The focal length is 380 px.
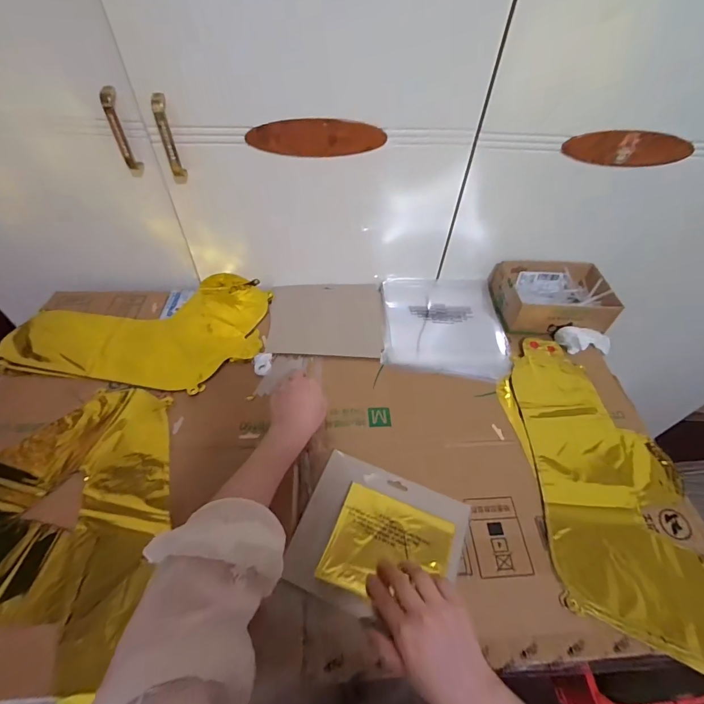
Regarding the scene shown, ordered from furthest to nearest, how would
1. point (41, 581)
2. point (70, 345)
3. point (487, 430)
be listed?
point (70, 345)
point (487, 430)
point (41, 581)

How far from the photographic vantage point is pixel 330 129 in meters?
0.526

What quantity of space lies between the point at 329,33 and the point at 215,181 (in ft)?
0.932

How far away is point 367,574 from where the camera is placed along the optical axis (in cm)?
43.6

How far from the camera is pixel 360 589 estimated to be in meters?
0.428

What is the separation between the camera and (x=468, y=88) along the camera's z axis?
0.561 m

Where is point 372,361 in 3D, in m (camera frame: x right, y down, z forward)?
(0.035, 0.016, 0.641)

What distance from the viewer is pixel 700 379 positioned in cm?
125.7

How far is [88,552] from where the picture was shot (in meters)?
0.446

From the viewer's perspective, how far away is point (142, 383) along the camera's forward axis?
0.582 metres

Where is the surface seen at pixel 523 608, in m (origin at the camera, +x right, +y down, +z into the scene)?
(0.197, 0.295, 0.438)

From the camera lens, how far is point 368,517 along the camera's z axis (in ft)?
1.557

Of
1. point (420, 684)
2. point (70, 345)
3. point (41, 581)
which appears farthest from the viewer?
point (70, 345)

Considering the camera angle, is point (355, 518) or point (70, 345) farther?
point (70, 345)

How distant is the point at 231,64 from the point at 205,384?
0.483 m

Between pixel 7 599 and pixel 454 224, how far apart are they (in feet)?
2.587

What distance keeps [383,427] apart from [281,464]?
174 mm

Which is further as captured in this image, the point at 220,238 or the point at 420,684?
the point at 220,238

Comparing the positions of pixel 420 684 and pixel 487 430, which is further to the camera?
pixel 487 430

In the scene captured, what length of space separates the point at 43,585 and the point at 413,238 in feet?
2.367

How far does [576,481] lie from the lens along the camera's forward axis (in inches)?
20.41

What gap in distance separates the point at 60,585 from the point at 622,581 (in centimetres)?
65.3

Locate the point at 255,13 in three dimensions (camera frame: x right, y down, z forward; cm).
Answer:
(-14.1, -49.4, 55.7)
